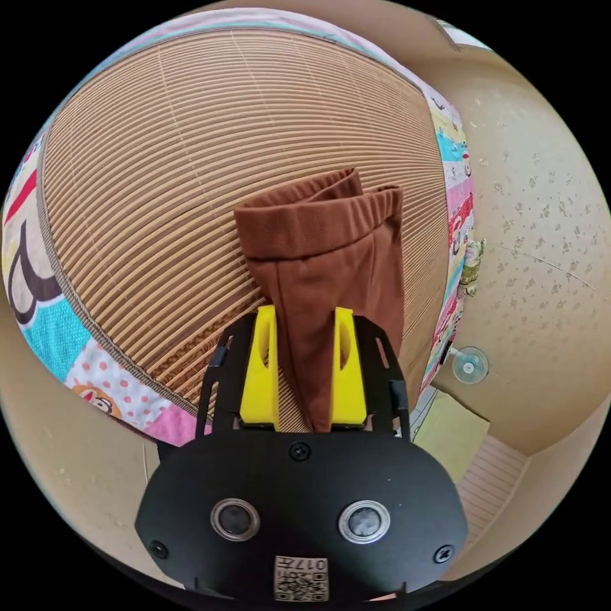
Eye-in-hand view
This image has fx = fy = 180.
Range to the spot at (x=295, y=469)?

4.1 cm.

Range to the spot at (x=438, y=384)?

215.2 cm.

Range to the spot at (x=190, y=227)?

12.1 cm.

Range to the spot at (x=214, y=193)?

12.1 cm.

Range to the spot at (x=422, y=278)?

43.3 cm.

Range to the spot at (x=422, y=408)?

200.4 cm.

